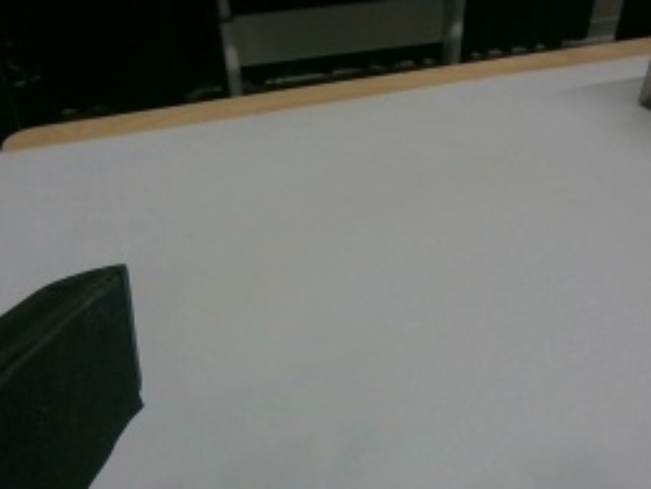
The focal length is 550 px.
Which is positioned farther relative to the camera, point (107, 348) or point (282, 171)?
point (282, 171)

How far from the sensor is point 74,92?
157.8 centimetres

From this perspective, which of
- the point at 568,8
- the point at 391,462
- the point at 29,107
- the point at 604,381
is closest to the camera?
the point at 391,462

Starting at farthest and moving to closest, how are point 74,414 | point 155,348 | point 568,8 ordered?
point 568,8, point 155,348, point 74,414

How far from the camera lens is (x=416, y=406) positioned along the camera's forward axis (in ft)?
0.683

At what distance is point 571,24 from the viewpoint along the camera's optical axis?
2.040 m

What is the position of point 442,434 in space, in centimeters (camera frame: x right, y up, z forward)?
(4.3, -7.0, 19.7)

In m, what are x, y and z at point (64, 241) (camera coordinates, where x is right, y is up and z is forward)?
(-0.146, 0.001, 0.316)

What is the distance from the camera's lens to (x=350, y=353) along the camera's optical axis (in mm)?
234

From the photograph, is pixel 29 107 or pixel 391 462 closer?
pixel 391 462

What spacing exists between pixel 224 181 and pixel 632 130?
0.973 ft

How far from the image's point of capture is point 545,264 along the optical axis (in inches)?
10.78

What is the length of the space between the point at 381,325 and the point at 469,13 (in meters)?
1.881

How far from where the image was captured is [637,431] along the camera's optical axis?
7.55 inches

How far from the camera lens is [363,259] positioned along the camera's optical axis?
0.287m

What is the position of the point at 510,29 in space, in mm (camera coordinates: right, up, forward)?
(665, 773, 1966)

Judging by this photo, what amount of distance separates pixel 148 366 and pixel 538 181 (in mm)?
254

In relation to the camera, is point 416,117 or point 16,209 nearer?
point 16,209

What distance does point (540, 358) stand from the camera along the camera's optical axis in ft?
0.735

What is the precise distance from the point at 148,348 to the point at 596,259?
8.76 inches

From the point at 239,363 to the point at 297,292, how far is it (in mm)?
50

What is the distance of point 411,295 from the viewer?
0.859ft

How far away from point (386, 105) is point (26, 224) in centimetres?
27.7
